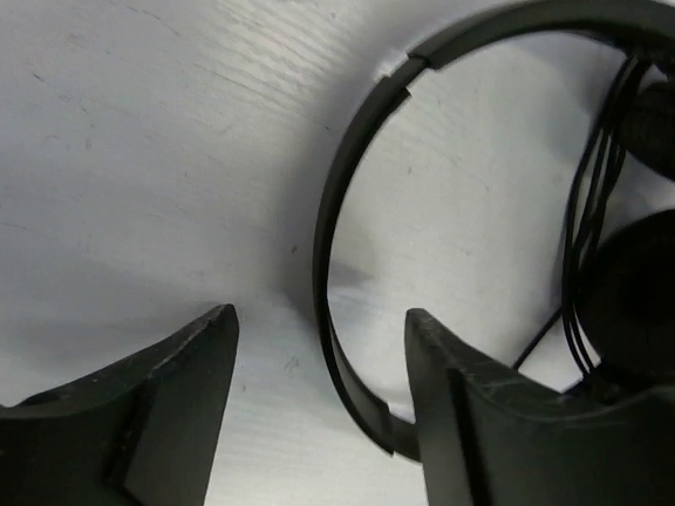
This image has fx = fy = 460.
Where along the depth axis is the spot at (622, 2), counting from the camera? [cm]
About 14.3 cm
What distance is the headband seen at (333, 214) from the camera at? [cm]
About 14.7 cm
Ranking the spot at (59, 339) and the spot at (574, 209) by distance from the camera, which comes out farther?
The spot at (574, 209)
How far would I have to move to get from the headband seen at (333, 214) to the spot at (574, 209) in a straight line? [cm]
About 10.1 cm
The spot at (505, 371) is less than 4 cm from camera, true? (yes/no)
No
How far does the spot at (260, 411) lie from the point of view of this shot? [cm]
About 17.4 cm
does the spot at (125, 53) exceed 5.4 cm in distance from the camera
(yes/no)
Yes
